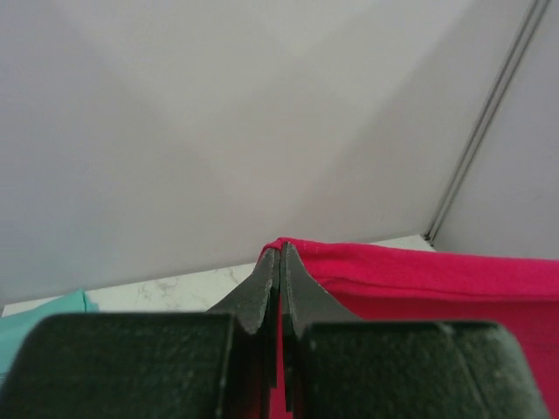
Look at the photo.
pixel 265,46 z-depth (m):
0.606
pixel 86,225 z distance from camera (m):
0.681
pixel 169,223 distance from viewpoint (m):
0.748
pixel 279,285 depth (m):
0.100
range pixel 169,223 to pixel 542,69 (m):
0.905
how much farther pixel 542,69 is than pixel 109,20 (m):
0.261
